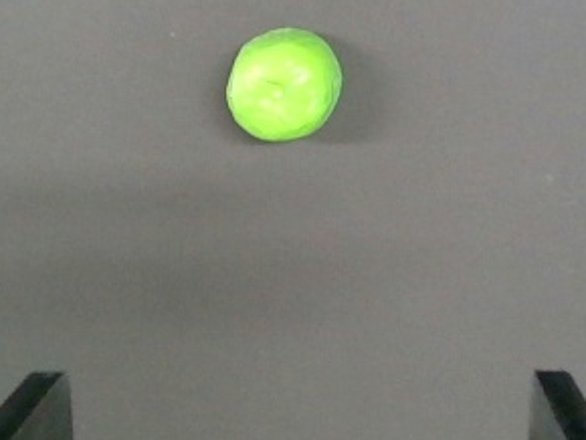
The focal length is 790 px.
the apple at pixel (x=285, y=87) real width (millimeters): 72
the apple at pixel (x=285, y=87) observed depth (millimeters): 492
